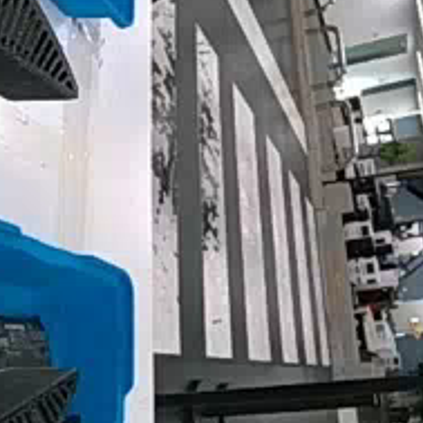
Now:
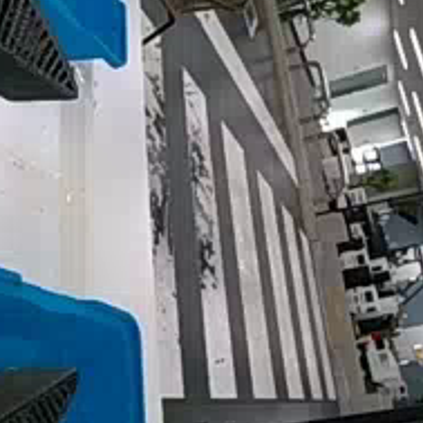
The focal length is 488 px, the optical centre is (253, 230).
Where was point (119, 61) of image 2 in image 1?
[126, 22]
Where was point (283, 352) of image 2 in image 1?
[280, 317]
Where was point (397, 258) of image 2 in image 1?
[401, 232]
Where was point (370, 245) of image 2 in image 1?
[375, 217]
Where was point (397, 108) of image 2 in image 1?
[414, 79]
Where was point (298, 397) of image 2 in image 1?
[293, 361]
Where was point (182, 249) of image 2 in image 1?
[186, 210]
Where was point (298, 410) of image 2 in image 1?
[292, 374]
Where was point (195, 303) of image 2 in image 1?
[196, 264]
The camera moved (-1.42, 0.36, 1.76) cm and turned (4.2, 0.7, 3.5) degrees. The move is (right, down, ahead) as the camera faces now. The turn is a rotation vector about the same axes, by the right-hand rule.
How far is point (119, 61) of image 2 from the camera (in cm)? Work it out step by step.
Match in image 1: (126, 22)
Lens distortion: small
Corrected for the turn = (126, 22) rotated by (-4.2, -0.7, -3.5) degrees = (112, 70)
Shift in y = 70 - 61 = 9 px, too small to triangulate
Depth by eye ≈ 58.8 cm
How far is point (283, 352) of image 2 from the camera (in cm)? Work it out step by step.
Match in image 1: (280, 317)
Lens distortion: small
Corrected for the turn = (280, 317) rotated by (-4.2, -0.7, -3.5) degrees = (281, 353)
Shift in x = 281 - 283 = -2 px, too small to triangulate
Depth by eye ≈ 424.3 cm
